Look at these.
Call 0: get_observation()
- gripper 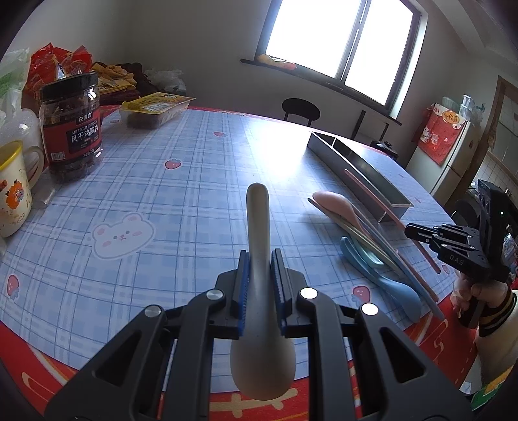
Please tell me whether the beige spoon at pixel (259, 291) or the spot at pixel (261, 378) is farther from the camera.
The beige spoon at pixel (259, 291)
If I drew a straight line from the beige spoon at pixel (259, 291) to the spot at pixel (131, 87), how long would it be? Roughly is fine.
87 cm
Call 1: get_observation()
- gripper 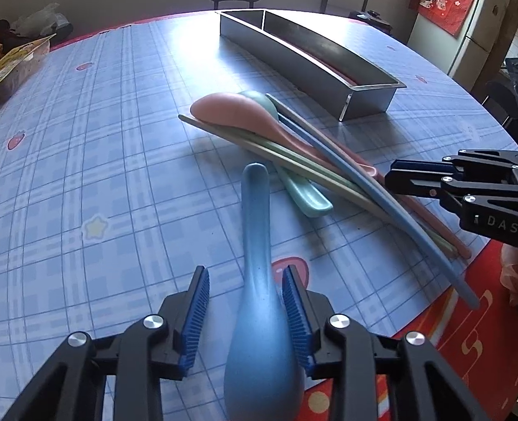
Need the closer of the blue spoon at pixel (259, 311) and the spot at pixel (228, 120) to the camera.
The blue spoon at pixel (259, 311)
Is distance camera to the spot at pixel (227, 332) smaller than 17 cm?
Yes
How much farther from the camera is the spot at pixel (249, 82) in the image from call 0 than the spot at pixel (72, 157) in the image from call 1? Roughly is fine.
94 cm
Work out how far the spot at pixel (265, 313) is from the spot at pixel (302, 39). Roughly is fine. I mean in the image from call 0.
161 cm
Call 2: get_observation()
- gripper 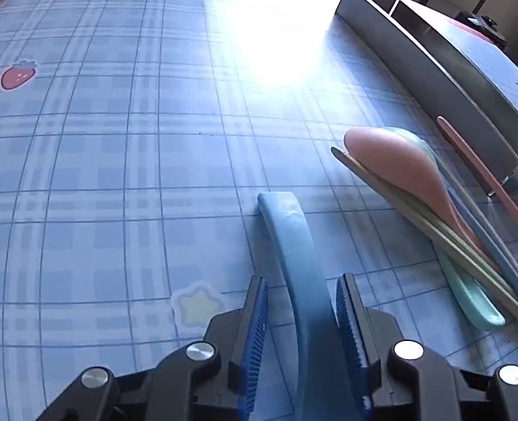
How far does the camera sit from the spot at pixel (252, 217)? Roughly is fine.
15 cm
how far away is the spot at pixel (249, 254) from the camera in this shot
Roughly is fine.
14 cm
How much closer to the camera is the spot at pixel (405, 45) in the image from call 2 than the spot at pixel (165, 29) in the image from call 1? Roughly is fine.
9 cm
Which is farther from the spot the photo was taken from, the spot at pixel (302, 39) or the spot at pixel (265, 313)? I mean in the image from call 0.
The spot at pixel (302, 39)
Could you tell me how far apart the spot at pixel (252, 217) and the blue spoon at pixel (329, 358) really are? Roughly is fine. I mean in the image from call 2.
7 cm
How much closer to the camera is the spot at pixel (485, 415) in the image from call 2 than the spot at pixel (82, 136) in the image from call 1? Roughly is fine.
12 cm
